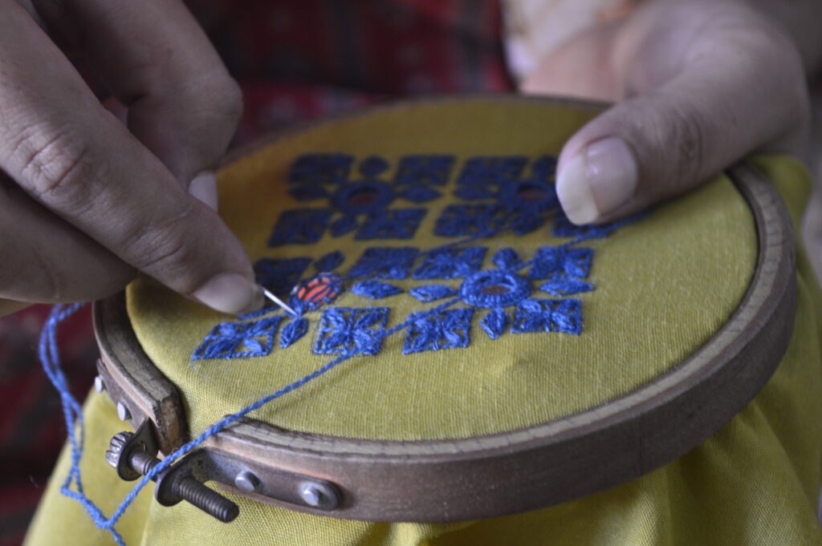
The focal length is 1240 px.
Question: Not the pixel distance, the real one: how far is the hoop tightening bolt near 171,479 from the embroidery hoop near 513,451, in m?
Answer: 0.075

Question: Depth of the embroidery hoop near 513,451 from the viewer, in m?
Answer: 0.264

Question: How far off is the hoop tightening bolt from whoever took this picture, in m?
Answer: 0.274

